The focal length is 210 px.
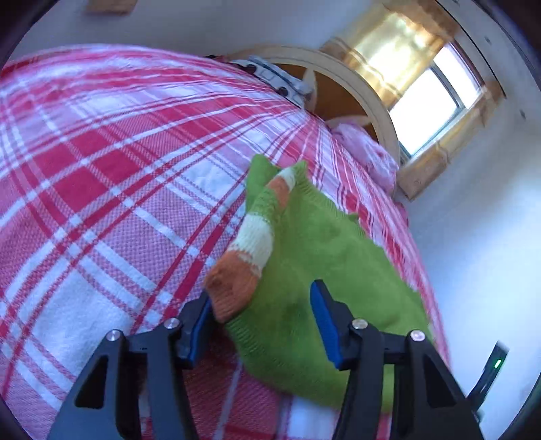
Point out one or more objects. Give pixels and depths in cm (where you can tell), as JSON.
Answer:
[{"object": "green light", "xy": [497, 364]}, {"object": "red-and-white plaid bedspread", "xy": [101, 190], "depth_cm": 10.2}, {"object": "green knit sweater", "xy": [325, 250], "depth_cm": 18.2}]

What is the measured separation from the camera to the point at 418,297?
1.059 ft

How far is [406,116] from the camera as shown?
51.10 inches

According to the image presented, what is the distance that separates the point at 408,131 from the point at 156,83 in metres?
1.988

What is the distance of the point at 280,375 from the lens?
0.095 meters

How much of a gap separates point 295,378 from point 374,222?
1.425 ft

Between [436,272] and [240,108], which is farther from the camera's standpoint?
[436,272]

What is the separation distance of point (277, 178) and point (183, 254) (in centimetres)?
10.9

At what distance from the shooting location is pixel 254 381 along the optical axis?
94 mm

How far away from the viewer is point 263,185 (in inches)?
7.34

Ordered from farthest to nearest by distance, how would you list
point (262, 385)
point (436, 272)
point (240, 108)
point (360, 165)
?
1. point (436, 272)
2. point (360, 165)
3. point (240, 108)
4. point (262, 385)

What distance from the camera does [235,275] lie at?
0.100 metres

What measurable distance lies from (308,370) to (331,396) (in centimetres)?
3.0

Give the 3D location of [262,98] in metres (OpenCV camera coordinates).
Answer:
(-0.007, -0.466, 0.619)

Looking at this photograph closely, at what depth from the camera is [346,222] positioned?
0.285 meters

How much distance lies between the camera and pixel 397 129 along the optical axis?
1402 millimetres

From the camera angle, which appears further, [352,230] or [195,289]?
[352,230]

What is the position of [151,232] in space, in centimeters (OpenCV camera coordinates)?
(-6.9, 0.0, 11.3)
